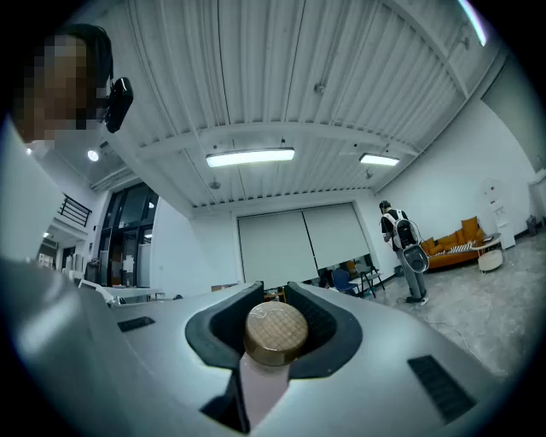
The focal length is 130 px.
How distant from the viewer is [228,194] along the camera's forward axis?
9.381 ft

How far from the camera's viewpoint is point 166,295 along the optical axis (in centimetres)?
224.5

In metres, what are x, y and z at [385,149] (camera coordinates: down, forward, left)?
(-1.537, 2.115, -2.441)

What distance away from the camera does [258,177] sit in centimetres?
251.4

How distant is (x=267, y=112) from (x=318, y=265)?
10.554ft

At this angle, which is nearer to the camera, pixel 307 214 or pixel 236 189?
pixel 236 189

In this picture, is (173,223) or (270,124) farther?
(173,223)

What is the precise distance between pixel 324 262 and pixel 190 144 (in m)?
3.54

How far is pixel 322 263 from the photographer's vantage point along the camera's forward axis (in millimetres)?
3025

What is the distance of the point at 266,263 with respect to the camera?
2.94 meters

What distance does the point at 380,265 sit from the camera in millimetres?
2862

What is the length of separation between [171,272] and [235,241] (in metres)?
1.80

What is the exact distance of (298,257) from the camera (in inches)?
119.90

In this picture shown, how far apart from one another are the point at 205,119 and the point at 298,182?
222.7 centimetres

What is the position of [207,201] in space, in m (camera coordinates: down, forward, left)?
(-0.450, 2.952, 1.660)

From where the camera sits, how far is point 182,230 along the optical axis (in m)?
2.88

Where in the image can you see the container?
(275, 334)

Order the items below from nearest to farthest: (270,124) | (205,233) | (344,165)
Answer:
(270,124) < (344,165) < (205,233)
